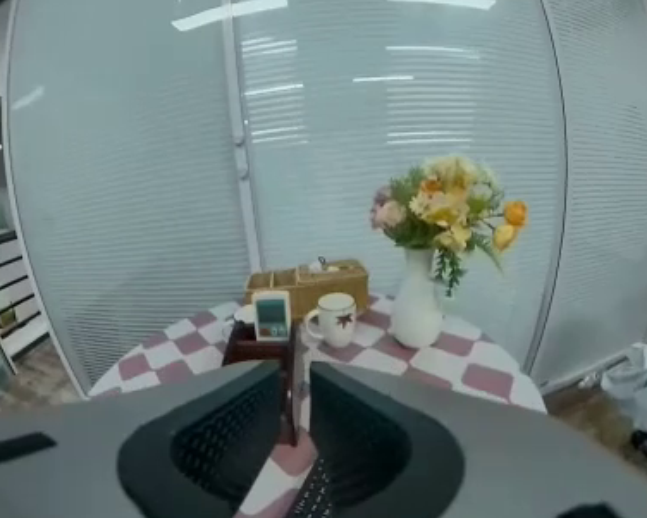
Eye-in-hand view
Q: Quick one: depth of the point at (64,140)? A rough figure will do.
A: 60 centimeters from the camera.
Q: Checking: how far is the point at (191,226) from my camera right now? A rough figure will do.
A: Roughly 73 centimeters from the viewpoint.
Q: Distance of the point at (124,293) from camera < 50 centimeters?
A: Nope.
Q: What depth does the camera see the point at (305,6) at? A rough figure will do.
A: I'd estimate 54 centimeters.
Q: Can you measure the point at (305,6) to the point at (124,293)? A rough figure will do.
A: Roughly 113 centimeters in a straight line.
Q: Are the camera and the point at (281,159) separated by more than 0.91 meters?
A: Nope.
